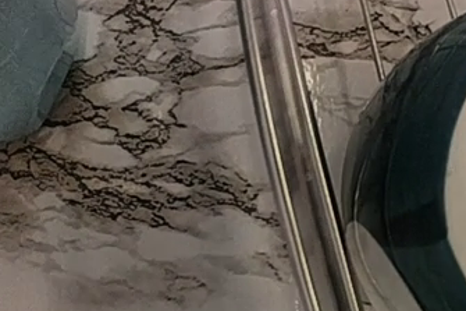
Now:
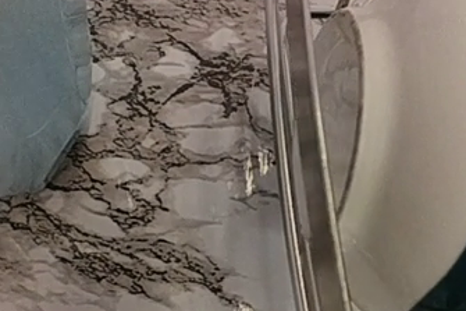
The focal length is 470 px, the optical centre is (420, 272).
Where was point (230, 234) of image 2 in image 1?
[260, 144]
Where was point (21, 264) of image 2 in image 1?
[27, 215]
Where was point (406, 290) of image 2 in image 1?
moved
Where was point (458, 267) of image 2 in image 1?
moved
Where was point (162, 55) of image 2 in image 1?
out of view
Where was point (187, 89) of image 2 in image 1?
out of view
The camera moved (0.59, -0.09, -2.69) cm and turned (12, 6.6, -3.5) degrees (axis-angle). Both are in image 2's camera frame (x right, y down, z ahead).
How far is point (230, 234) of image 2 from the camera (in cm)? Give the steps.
In image 1: (260, 144)
Lens distortion: too large to triangulate
Depth ≈ 17.0 cm
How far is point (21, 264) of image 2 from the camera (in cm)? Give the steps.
In image 1: (27, 215)
Lens distortion: too large to triangulate
Depth ≈ 13.0 cm
